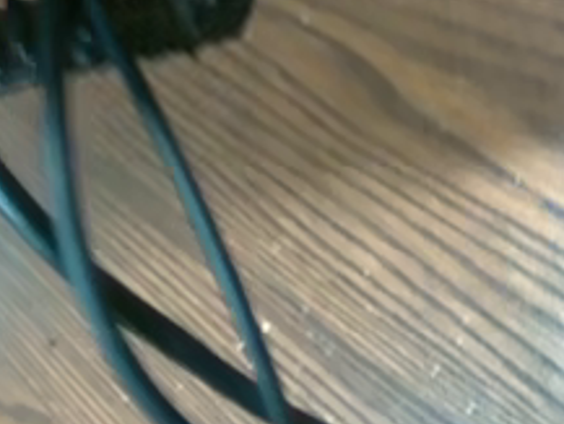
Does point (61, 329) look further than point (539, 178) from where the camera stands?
Yes

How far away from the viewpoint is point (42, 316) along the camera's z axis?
0.979 feet

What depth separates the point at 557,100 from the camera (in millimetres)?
201

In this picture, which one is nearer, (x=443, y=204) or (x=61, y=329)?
(x=443, y=204)

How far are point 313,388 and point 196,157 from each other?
0.081 m

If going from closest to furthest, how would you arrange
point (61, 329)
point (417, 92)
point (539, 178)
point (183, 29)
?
point (183, 29) → point (539, 178) → point (417, 92) → point (61, 329)

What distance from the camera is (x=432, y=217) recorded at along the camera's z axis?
0.708 ft

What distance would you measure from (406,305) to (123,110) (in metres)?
0.122

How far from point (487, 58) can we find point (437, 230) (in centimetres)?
4.3

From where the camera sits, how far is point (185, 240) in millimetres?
262

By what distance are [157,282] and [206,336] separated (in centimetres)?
2.7

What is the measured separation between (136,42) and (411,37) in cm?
10.8

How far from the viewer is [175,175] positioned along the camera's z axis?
259mm

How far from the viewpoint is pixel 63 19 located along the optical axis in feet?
0.438

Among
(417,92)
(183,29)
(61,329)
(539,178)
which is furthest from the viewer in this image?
(61,329)

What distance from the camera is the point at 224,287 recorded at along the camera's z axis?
24.5 cm

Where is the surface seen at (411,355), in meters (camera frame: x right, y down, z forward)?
(0.033, 0.037, 0.215)

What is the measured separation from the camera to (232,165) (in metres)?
0.255

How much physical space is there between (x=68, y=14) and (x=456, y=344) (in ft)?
0.407

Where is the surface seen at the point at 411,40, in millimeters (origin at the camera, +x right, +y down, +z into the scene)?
(33, -44, 225)

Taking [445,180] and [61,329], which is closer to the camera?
[445,180]

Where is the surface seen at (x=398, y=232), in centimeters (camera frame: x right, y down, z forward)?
(3.0, 0.6, 22.1)

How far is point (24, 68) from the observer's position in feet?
0.439
